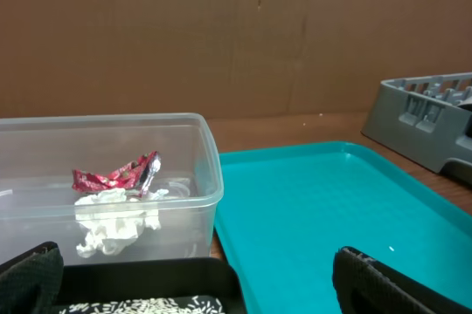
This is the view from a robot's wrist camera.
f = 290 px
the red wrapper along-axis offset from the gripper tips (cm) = 21.1
